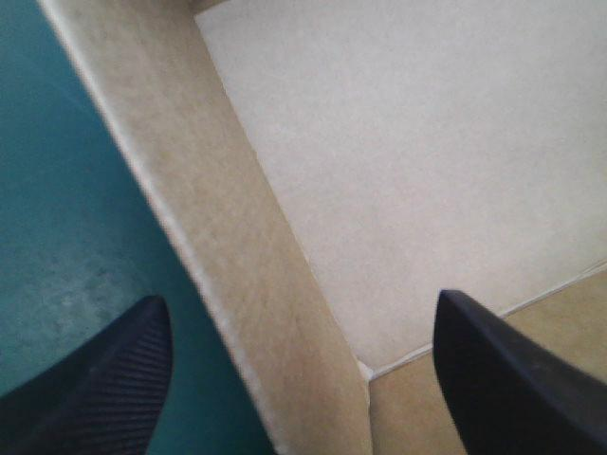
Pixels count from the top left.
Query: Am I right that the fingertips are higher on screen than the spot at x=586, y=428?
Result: Yes.
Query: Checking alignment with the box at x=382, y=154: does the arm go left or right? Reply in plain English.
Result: Compared with the jaws, the box at x=382, y=154 is off to the right.
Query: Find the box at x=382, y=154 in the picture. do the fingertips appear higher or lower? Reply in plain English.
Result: The fingertips are lower in the picture.
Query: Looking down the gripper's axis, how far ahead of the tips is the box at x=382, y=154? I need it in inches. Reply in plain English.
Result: Depth-wise, along the approach, the box at x=382, y=154 lies in front of the fingers by 3.9 inches.
